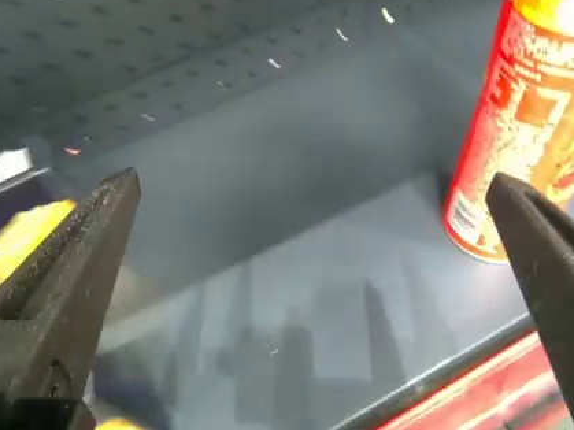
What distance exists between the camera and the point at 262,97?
0.395 metres

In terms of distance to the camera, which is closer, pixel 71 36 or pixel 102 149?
pixel 71 36

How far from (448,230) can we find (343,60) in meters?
0.199

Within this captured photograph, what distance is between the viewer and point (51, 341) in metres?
0.076

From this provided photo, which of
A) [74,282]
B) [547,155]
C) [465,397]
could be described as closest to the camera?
[74,282]

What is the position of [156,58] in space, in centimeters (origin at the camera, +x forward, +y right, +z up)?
(34.3, -10.1, 12.2)

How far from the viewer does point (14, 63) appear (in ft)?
0.981

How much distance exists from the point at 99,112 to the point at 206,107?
89 millimetres

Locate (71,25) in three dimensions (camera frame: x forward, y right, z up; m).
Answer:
(0.301, -0.148, 0.130)

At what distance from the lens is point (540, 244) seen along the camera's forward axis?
101 mm

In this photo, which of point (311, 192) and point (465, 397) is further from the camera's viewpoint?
point (311, 192)

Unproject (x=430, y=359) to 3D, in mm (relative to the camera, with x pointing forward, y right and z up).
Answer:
(256, 82, -82)

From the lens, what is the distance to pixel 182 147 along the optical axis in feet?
1.220

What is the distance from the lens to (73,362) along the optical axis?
8.4cm

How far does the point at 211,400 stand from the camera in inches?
9.98

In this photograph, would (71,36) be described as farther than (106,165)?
No

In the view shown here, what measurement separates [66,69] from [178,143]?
0.100 metres

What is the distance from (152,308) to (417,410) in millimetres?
171

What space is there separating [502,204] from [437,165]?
0.227 meters

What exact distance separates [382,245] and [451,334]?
7.0cm

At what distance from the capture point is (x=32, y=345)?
0.072 metres

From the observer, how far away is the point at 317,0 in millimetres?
377

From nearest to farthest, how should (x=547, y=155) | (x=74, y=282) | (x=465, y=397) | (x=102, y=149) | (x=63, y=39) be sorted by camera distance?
(x=74, y=282), (x=547, y=155), (x=465, y=397), (x=63, y=39), (x=102, y=149)
